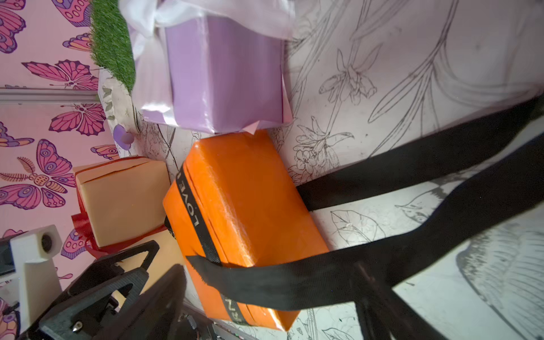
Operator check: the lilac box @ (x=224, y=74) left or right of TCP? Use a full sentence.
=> To center on the lilac box @ (x=224, y=74), the arm must translate left.
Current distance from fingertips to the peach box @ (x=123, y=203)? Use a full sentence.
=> From the fingertips, the distance to the peach box @ (x=123, y=203) comes to 361 mm.
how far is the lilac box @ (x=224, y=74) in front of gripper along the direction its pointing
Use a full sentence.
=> The gripper's remaining advance to be level with the lilac box @ (x=224, y=74) is 73 mm.
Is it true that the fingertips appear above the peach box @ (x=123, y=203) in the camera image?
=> No.
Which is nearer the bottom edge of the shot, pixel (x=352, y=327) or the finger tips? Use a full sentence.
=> Pixel (x=352, y=327) is nearer the bottom of the shot than the finger tips.
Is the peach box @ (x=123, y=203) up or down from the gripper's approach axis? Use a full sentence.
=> For pointing at the peach box @ (x=123, y=203), the required vertical shift in the gripper's own frame is down.
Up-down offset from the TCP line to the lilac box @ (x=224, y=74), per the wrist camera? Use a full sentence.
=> In the wrist view, the vertical jog that puts the tool tip in line with the lilac box @ (x=224, y=74) is 82 mm up.
